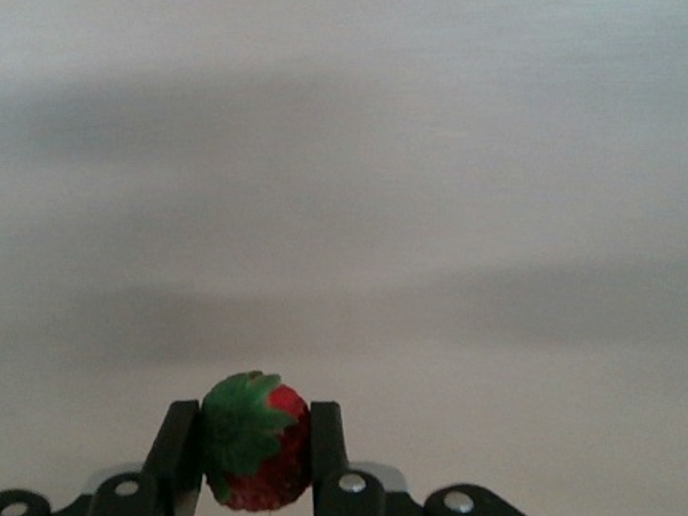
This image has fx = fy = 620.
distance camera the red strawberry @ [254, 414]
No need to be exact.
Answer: 14cm
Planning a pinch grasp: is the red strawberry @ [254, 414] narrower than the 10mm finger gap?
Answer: no
